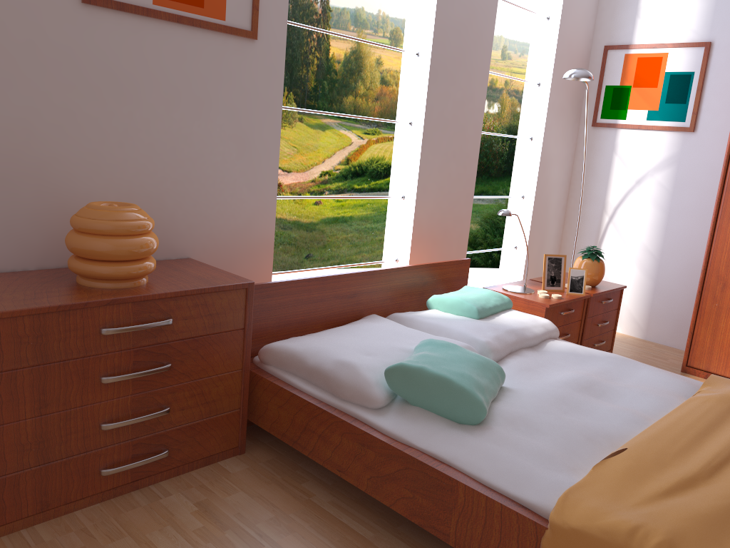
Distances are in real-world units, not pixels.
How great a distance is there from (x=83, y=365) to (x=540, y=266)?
327 centimetres

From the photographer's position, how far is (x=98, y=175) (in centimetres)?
207

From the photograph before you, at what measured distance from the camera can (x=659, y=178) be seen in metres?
3.98

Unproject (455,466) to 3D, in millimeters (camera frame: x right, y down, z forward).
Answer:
(240, 511, 1683)

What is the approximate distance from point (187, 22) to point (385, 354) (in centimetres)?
133

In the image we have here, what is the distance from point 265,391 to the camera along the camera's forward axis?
7.16 feet

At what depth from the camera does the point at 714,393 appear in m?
2.24

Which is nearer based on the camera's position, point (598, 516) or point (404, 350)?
point (598, 516)

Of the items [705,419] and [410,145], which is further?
[410,145]

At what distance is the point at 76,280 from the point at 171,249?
459mm

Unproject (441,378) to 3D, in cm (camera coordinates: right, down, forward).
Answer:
(23, 32, 191)

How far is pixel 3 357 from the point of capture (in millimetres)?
1589

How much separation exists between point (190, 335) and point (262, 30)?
1198 millimetres

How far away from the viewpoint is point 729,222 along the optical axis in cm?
331

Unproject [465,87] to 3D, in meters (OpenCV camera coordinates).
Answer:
(0.53, -0.98, 3.34)

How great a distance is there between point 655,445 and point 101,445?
1584 millimetres

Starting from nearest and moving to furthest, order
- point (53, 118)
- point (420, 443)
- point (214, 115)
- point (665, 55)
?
point (420, 443)
point (53, 118)
point (214, 115)
point (665, 55)

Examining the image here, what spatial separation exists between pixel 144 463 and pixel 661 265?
132 inches

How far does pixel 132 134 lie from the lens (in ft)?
6.95

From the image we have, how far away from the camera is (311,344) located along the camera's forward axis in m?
2.23

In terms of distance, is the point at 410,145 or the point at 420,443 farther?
the point at 410,145

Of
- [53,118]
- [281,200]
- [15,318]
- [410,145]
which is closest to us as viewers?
[15,318]

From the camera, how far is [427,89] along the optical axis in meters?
3.13
